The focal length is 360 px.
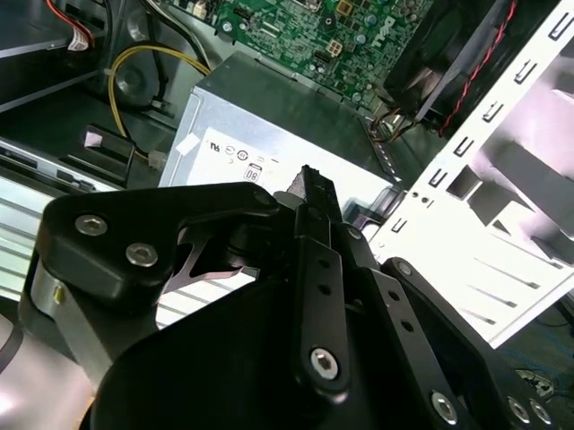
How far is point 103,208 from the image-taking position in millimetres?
80

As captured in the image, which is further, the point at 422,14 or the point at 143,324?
the point at 422,14

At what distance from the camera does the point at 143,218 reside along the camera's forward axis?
0.08 m

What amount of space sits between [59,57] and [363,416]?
1.017 feet

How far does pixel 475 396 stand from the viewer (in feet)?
0.26

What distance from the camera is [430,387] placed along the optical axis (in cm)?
6.5

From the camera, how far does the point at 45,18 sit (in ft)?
0.90

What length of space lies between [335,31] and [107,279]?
30.1 centimetres

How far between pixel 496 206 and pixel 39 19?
44.1cm

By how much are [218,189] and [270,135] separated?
0.360 feet

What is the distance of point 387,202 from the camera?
8.95 inches

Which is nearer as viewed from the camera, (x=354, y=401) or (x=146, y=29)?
(x=354, y=401)

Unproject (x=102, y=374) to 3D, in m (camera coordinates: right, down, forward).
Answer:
(-0.032, 0.029, 0.062)

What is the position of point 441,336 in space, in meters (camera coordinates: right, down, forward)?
(0.042, 0.033, 0.095)

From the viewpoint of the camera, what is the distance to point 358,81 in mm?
325

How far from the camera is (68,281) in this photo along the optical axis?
0.07m

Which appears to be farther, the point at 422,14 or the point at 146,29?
the point at 146,29

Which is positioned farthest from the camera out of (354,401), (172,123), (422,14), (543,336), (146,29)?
(543,336)

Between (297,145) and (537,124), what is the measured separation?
0.28m

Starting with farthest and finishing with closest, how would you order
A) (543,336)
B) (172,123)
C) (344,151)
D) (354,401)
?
(543,336) → (172,123) → (344,151) → (354,401)

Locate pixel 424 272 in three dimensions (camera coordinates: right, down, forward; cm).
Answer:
(18.1, 7.9, 46.3)

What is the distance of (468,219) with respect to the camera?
418mm

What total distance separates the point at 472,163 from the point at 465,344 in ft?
1.09
